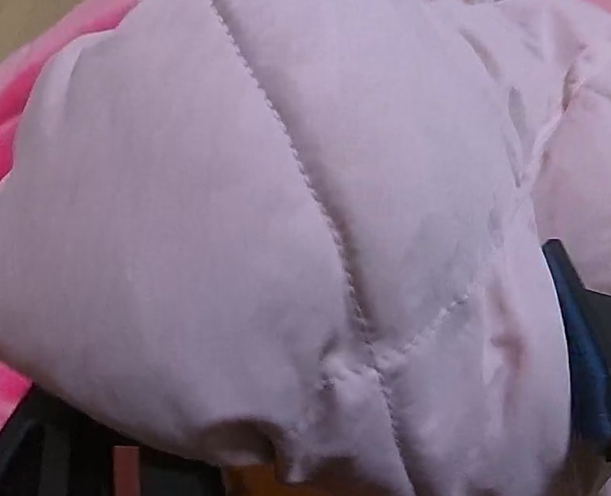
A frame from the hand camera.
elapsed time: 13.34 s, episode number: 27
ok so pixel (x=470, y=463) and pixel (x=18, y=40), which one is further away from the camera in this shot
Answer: Pixel (x=18, y=40).
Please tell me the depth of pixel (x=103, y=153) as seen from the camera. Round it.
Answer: ~0.08 m.
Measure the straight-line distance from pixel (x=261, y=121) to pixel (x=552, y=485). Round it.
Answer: ~0.08 m.
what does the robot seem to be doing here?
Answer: it looks like it's handling a soft, pale pink quilted item.
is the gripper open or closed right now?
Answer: can't tell, it's mostly hidden
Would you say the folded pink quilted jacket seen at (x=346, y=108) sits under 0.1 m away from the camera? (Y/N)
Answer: Y.
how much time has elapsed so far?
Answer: 13.34 s
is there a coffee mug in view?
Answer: no, there's no mug in view.
